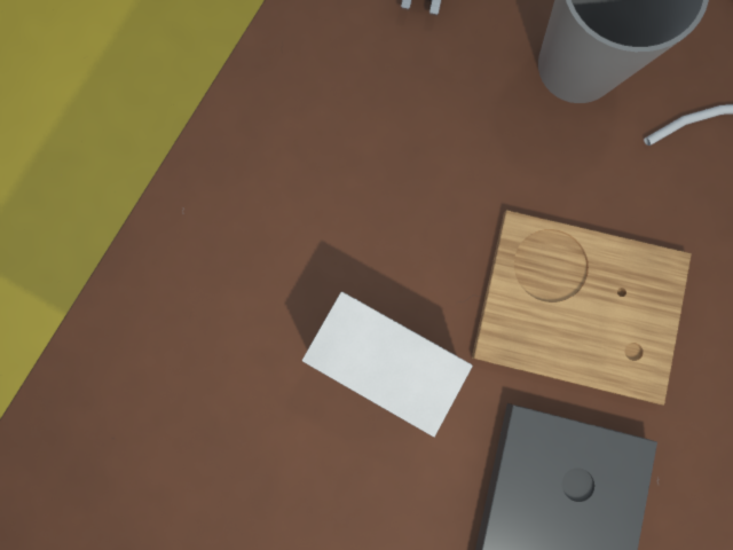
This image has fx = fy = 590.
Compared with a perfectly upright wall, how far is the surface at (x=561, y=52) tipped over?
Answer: 7°
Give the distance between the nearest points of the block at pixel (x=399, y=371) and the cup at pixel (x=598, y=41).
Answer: 8.1 inches
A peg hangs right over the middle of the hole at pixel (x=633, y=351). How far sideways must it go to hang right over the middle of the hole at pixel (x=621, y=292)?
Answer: 1.7 inches
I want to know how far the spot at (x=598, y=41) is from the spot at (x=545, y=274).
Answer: 6.2 inches
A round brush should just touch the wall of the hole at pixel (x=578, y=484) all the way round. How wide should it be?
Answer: 0.9 inches
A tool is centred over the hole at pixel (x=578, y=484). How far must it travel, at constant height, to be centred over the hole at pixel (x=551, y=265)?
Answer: 5.9 inches
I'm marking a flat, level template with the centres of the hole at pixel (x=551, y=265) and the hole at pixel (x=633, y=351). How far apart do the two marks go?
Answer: 3.3 inches
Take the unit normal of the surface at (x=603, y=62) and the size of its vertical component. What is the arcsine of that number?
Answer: 7°
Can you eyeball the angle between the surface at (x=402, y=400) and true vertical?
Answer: 90°
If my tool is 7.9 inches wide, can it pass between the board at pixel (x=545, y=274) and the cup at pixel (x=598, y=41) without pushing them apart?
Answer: no
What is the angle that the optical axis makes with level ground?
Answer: 83°
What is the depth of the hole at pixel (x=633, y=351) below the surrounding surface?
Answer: 0.2 inches
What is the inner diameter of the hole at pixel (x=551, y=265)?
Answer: 2.1 inches
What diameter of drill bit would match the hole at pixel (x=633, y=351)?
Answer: 0.5 inches
